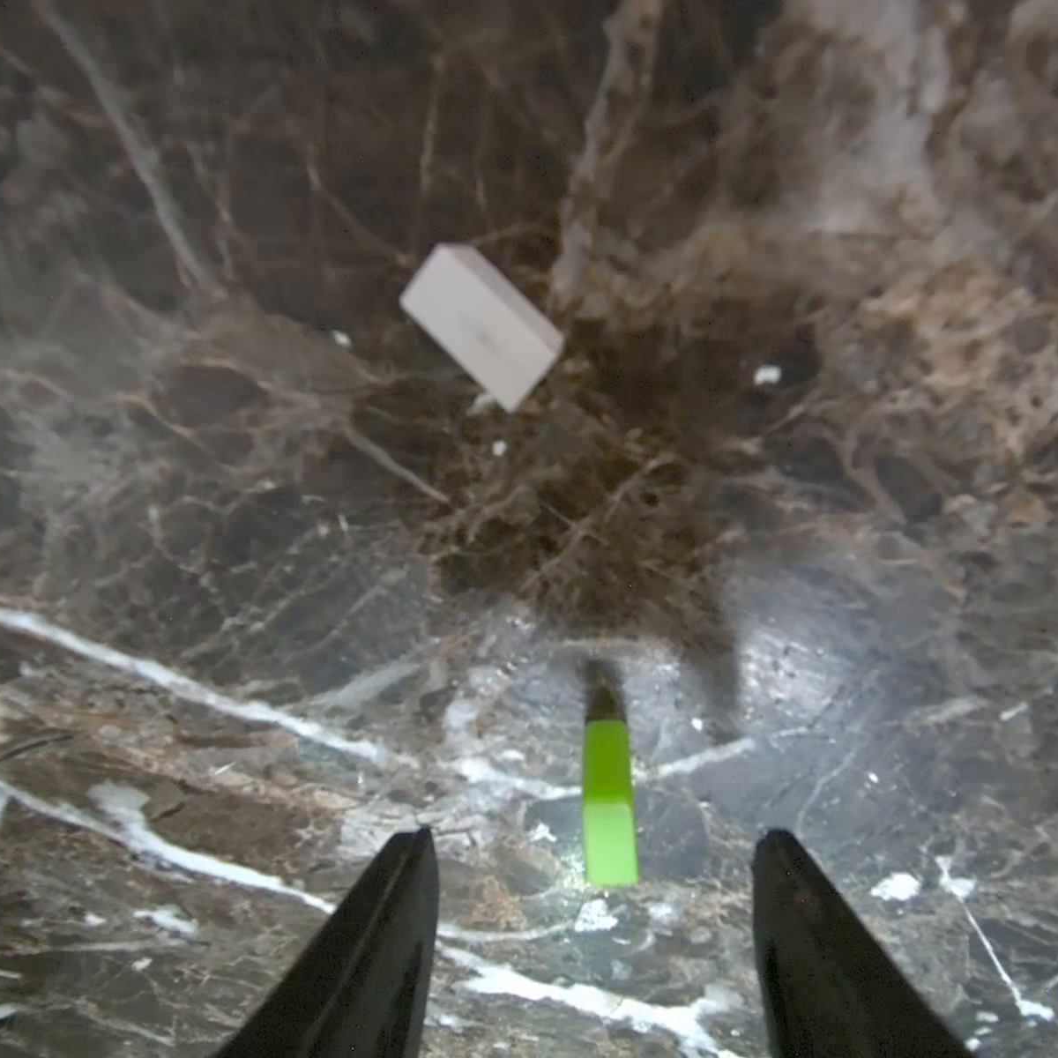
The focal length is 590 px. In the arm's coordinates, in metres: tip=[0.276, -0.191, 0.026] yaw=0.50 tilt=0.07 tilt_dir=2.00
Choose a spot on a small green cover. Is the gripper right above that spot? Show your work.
Small green cover: at (610, 821)
Spot straight below the gripper: (589, 864)
Gap right in the picture ≈ 0.003 m
Gap up in the picture ≈ 0.010 m
Picture right, in the arm's axes = (cos(yaw), sin(yaw)) = (cos(0.50), sin(0.50)) = (0.878, 0.479)
Picture up, in the arm's axes = (-sin(yaw), cos(yaw)) = (-0.479, 0.878)
Move = gap right × picture right + gap up × picture up = 0.003 × (0.878, 0.479) + 0.010 × (-0.479, 0.878) = (-0.002, 0.010) m
Target = tip + move = (0.276, -0.191) + (-0.002, 0.010) = (0.274, -0.181) m
Length of the move = √((-0.002)² + 0.010²) = 0.010 m
Lined up (within 0.02 m)? 0.010 < 0.02, so yes
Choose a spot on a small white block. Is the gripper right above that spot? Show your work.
Small white block: at (464, 299)
Spot straight below the gripper: (589, 864)
Gap right in the picture ≈ -0.013 m
Gap up in the picture ≈ 0.080 m
Picture right, in the arm's axes = (cos(yaw), sin(yaw)) = (cos(0.50), sin(0.50)) = (0.878, 0.479)
Picture up, in the arm's axes = (-sin(yaw), cos(yaw)) = (-0.479, 0.878)
Move = gap right × picture right + gap up × picture up = -0.013 × (0.878, 0.479) + 0.080 × (-0.479, 0.878) = (-0.050, 0.064) m
Target = tip + move = (0.276, -0.191) + (-0.050, 0.064) = (0.226, -0.127) m
Length of the move = √((-0.050)² + 0.064²) = 0.081 m
Lined up (within 0.02 m)? 0.081 ≥ 0.02, so no
